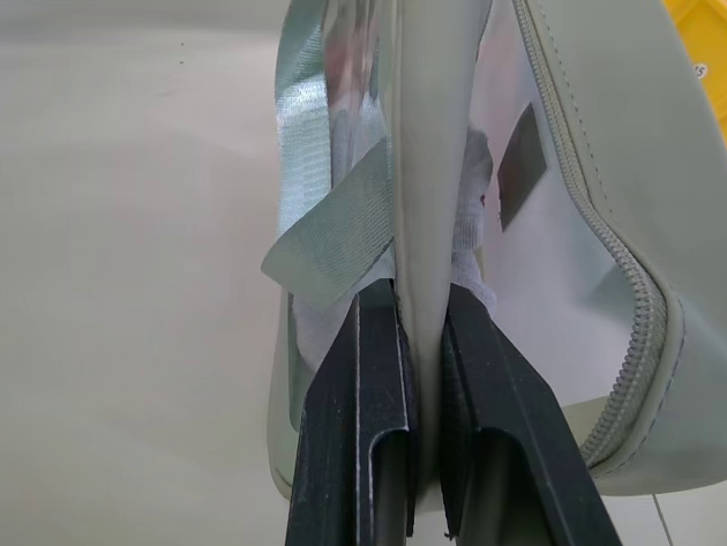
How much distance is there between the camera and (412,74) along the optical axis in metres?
0.075

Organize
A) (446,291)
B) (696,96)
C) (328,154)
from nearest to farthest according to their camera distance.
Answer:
(446,291)
(696,96)
(328,154)

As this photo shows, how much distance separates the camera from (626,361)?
0.070 metres

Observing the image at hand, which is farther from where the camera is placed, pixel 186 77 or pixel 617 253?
pixel 186 77

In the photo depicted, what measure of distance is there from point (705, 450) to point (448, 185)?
6.0cm

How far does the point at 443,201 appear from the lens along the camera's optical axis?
0.073 m

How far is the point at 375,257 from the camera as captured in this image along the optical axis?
9.3 cm

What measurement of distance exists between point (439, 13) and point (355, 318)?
0.053m

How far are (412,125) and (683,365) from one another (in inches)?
2.24

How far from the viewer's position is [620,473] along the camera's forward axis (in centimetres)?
7.5

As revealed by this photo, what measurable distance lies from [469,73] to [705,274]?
55mm

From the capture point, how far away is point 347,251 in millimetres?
103

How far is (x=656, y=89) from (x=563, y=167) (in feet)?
0.091

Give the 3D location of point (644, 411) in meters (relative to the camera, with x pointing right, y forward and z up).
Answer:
(0.044, 0.071, -0.022)

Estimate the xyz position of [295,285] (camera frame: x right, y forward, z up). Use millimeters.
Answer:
(-18, 124, -3)

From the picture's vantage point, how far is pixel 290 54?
19.7 centimetres

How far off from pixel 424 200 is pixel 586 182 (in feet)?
0.140

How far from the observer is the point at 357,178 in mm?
92

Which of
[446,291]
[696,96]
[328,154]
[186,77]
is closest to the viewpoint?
[446,291]

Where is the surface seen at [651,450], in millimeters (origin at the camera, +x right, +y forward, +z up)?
(46, 73, -29)

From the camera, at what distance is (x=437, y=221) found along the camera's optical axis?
0.239 feet

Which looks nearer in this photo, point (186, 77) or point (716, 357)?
point (716, 357)
